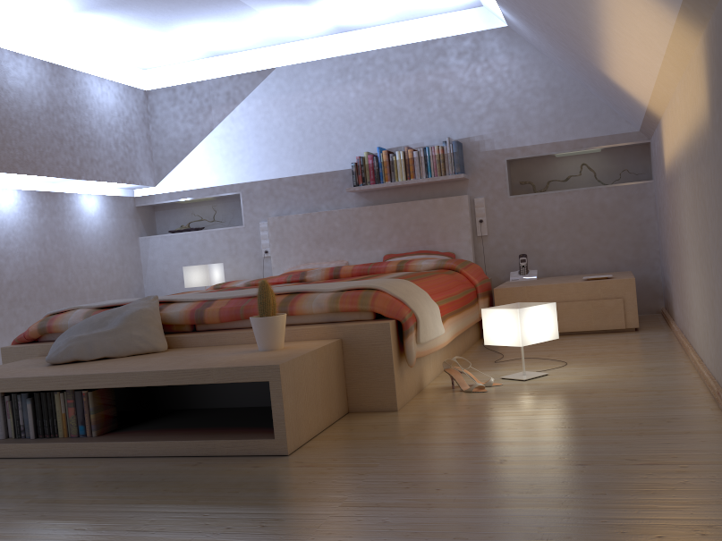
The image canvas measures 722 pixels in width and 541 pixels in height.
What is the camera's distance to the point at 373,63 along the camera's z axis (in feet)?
20.5

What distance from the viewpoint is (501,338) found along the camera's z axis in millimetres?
3592

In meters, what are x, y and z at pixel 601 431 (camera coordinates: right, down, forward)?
(0.77, 0.52, 2.56)

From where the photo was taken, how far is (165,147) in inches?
268

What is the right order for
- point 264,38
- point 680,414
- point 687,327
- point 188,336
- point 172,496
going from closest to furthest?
point 172,496 < point 680,414 < point 188,336 < point 687,327 < point 264,38

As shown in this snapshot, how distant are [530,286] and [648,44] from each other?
82.0 inches

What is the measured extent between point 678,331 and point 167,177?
435cm

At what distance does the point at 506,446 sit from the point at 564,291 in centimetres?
267

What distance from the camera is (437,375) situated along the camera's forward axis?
12.8 feet

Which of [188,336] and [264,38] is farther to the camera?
[264,38]

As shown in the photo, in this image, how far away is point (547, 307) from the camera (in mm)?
3623

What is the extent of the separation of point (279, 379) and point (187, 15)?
3686mm

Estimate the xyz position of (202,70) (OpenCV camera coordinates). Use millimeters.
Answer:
(-1334, -1687, 6674)

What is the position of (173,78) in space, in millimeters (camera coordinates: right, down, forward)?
(-1603, -1641, 6758)

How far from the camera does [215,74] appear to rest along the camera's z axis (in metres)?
6.64

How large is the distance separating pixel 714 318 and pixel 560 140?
10.5ft

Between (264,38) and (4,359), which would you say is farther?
(264,38)

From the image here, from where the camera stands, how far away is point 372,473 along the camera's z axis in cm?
232

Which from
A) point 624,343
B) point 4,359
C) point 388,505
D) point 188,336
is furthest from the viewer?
point 624,343

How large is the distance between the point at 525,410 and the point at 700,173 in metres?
1.08

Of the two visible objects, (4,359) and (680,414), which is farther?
(4,359)

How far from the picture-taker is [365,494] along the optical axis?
212 cm

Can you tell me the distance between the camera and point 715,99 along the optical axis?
2412mm
